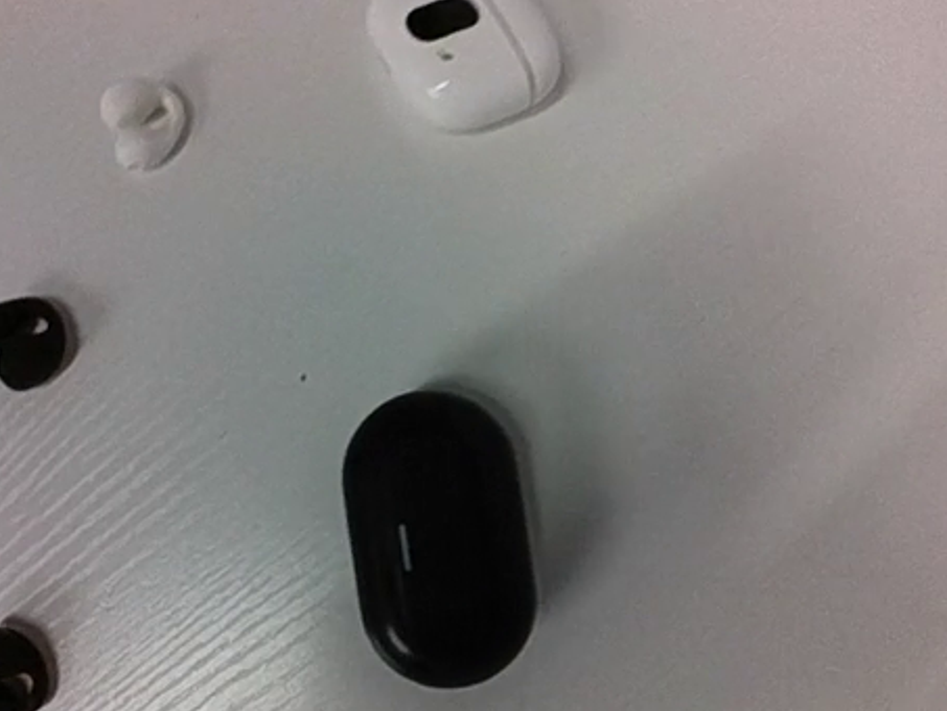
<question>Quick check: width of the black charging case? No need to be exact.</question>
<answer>Approximately 4 centimetres</answer>
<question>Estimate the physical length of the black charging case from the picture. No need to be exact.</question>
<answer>Approximately 7 centimetres</answer>
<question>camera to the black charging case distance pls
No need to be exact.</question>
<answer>Approximately 15 centimetres</answer>
